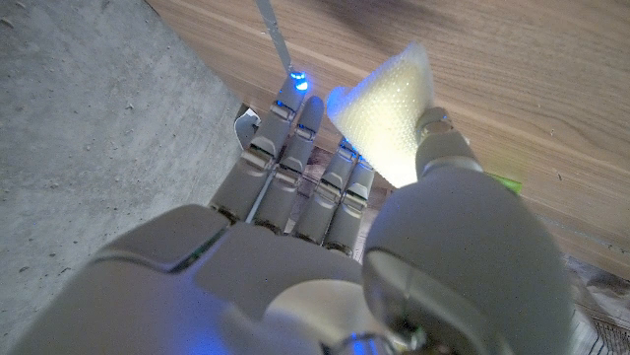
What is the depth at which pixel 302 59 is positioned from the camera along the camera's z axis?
10.70 inches

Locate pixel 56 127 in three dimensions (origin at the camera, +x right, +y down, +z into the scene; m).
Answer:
(-0.332, -0.067, 0.279)

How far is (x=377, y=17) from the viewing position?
16.9cm

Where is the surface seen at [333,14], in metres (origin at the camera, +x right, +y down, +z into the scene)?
(0.012, -0.132, 0.184)

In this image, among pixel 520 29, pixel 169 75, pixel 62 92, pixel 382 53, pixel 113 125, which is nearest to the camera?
pixel 520 29

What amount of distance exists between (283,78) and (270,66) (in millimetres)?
26

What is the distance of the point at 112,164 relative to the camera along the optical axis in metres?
0.362

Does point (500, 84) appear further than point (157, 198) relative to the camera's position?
No

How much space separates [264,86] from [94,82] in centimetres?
23.7

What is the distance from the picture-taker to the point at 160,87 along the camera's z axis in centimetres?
39.0

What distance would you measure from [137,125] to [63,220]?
16.5 cm

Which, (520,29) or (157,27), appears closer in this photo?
(520,29)

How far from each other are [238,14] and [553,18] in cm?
26.2

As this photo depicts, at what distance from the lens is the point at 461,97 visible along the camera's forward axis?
0.697 feet

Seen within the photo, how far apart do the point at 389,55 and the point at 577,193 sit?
1.037ft

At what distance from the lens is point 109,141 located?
1.131ft

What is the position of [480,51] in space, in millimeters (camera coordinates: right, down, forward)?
(117, -89, 159)

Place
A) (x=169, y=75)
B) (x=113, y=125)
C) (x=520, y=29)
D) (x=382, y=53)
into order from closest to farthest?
(x=520, y=29), (x=382, y=53), (x=113, y=125), (x=169, y=75)

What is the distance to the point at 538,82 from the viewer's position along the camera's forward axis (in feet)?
0.529

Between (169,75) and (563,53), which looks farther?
(169,75)

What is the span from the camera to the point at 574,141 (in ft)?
0.668

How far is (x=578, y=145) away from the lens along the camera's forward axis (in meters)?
0.205

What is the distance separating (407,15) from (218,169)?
24.71 inches
